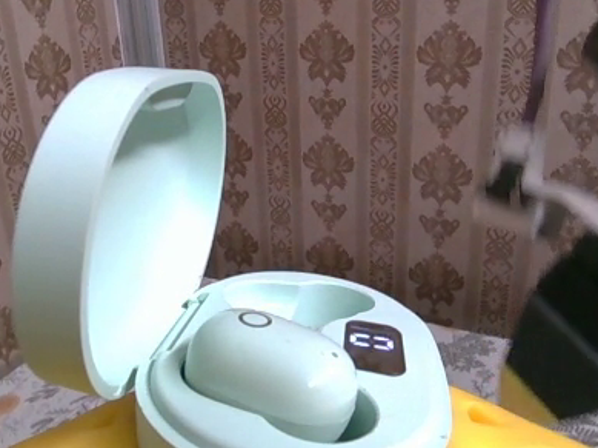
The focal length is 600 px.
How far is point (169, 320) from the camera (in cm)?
9.5
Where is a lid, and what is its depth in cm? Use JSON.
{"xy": [117, 211], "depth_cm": 8.9}
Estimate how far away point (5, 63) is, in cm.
63.2
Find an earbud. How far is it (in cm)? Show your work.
Pixel: (259, 362)
Edges: (195, 333), (355, 406)
Size in pixels = √((355 - 195)² + (406 - 333)²) = 176 px
Actual size ≈ 2.0 cm
Depth = focal length · actual size / size in pixels = 600 · 2.0 / 176 = 6.8 cm
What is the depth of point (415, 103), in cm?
67.3
